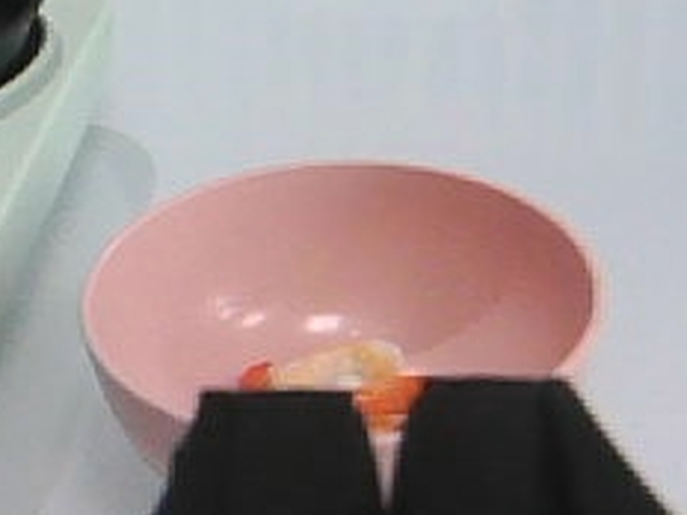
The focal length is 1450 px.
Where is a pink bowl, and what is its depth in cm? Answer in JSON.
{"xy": [347, 279], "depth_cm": 42.3}
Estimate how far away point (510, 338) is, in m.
0.39
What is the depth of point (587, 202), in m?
0.53
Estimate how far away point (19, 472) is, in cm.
39.5
